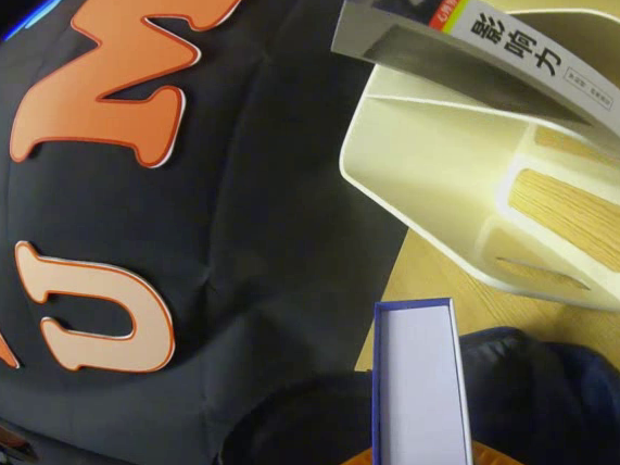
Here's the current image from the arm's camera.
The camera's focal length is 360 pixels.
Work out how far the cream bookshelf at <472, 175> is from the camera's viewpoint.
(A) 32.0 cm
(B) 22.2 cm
A
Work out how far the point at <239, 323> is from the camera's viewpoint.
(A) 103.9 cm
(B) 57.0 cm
B
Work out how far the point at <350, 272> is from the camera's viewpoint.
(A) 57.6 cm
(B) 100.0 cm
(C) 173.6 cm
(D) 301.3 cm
A
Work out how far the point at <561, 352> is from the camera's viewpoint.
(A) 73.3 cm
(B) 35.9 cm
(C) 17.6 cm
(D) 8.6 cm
C
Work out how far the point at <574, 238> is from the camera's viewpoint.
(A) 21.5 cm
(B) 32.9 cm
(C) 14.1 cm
A
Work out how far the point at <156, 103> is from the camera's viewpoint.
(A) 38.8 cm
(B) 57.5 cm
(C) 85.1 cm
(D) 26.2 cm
A
